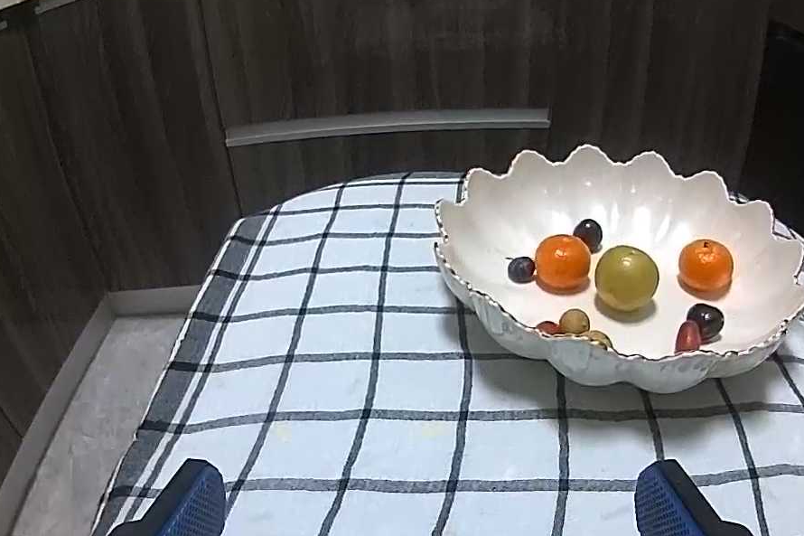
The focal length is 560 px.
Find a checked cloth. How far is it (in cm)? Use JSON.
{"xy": [419, 449], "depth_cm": 31.8}
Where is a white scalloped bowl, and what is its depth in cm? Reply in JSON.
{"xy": [654, 192], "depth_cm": 47.1}
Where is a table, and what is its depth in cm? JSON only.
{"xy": [316, 421], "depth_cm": 33.4}
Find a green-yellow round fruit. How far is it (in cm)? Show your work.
Position in the image: (627, 277)
Edges: (626, 245), (626, 318)
Span in pixels = 318 - 245 = 73 px
Actual span: about 5.2 cm
Depth = focal length * actual span / span in pixels = 560 * 5.2 / 73 = 39.9 cm
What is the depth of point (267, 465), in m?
0.307
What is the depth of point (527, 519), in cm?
27.7
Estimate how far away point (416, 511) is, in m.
0.284
